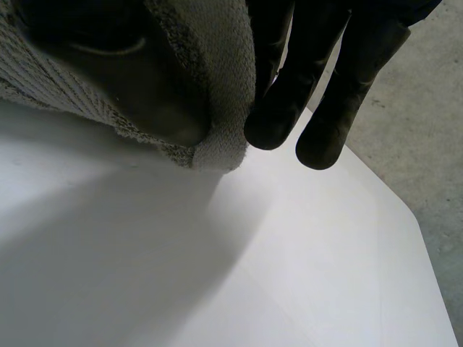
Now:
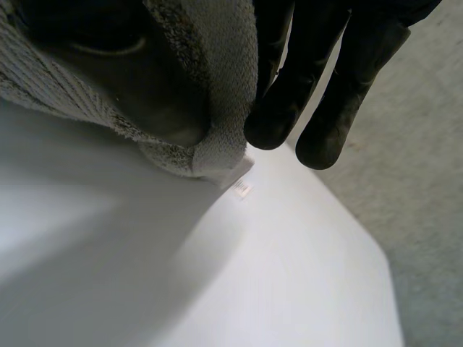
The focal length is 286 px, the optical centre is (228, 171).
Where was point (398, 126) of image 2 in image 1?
[426, 76]
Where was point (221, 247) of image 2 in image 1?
[256, 195]
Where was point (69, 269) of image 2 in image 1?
[106, 204]
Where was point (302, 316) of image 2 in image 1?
[344, 264]
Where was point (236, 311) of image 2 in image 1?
[279, 255]
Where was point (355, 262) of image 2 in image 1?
[387, 219]
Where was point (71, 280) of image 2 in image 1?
[110, 215]
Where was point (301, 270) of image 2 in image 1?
[337, 222]
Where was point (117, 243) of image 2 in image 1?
[152, 183]
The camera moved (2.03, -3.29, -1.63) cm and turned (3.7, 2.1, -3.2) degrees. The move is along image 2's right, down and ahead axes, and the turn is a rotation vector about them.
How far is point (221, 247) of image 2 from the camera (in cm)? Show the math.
Same point in image 1: (256, 195)
Lens distortion: small
Without the rotation = (256, 195) rotated by (-3.7, -2.1, 3.2) degrees = (244, 215)
Disparity in y = 215 - 247 = -32 px
Pixels from centre = 215 - 171 = 44 px
Depth = (focal length × move down - pixels from centre × move ahead) / disparity = (286 × (-3.29) - 44 × (-1.63)) / (-32) = (-940.94 - (-71.72)) / (-32) = -869.22 / (-32) = 27.2 cm
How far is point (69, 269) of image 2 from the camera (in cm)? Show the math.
Same point in image 1: (106, 204)
Lens distortion: small
Without the rotation = (106, 204) rotated by (-3.7, -2.1, 3.2) degrees = (90, 216)
Disparity in y = 216 - 269 = -53 px
Pixels from centre = 216 - 171 = 45 px
Depth = (focal length × move down - pixels from centre × move ahead) / disparity = (286 × (-3.29) - 45 × (-1.63)) / (-53) = (-940.94 - (-73.35)) / (-53) = -867.59 / (-53) = 16.4 cm
